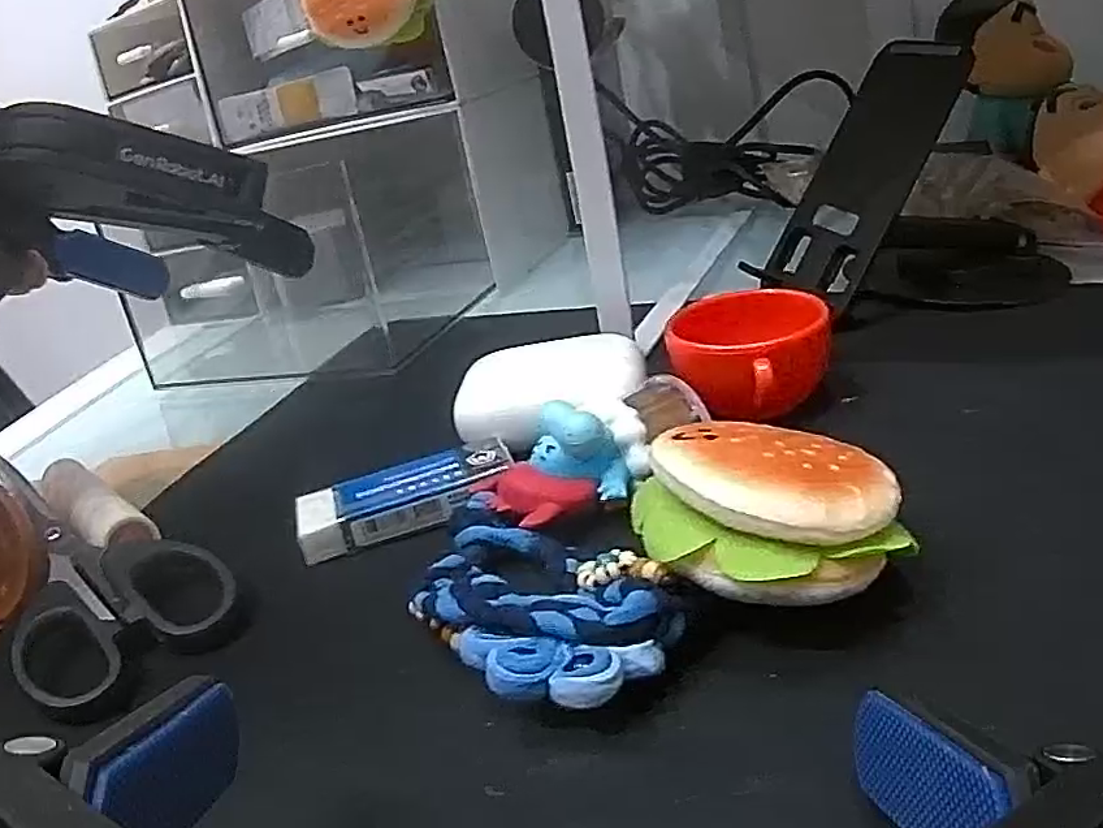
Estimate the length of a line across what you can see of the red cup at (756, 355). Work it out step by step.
Actual span: about 4.6 cm
Edge pixels: (667, 355), (830, 355)
Span in the image = 830 - 667 = 163 px
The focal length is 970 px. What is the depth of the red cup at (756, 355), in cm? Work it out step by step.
Distance from the camera = focal length * actual span / span in the image = 970 * 4.6 / 163 = 27.4 cm
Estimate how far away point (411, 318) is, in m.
0.443
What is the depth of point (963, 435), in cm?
24.5
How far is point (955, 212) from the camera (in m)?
0.363
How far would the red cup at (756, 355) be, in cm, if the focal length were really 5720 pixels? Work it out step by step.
Distance from the camera = focal length * actual span / span in the image = 5720 * 4.6 / 163 = 161.4 cm
